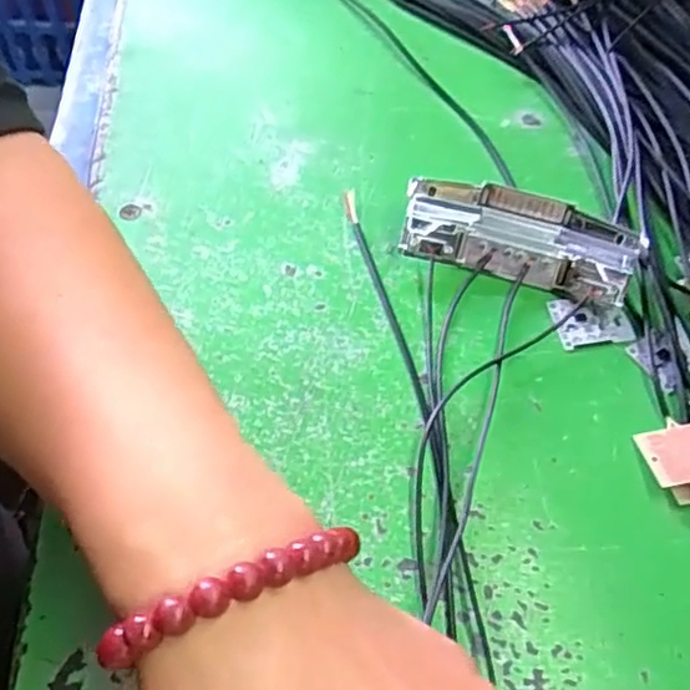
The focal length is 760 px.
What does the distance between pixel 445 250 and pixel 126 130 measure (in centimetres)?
17.0

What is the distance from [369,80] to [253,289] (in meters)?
0.15

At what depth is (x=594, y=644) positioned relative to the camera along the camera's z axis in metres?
0.25

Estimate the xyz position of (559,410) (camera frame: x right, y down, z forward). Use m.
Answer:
(0.085, 0.026, 0.299)

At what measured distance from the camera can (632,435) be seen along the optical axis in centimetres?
29.2

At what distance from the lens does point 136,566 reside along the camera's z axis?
0.529 feet

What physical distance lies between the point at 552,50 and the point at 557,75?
15 mm

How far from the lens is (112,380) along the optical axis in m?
0.20

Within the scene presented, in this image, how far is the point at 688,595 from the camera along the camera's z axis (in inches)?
10.18

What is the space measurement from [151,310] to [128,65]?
0.23 metres

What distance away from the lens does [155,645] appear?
15.2 cm

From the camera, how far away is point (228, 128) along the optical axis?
0.38m

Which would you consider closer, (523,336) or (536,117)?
(523,336)

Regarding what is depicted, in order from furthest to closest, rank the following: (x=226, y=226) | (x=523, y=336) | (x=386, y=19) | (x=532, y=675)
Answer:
(x=386, y=19), (x=226, y=226), (x=523, y=336), (x=532, y=675)

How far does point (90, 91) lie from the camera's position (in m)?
0.42

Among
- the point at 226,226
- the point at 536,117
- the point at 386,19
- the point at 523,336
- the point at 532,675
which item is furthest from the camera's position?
the point at 386,19

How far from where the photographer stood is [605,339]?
1.045 feet

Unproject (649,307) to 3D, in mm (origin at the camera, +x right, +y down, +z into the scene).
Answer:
(128, -16, 321)

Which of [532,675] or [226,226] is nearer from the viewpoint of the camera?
[532,675]

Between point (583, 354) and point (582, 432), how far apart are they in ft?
0.12

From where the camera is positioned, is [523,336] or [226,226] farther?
[226,226]

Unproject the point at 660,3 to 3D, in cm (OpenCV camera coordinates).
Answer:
(17.1, -18.4, 41.9)

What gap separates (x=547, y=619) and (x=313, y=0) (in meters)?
0.37
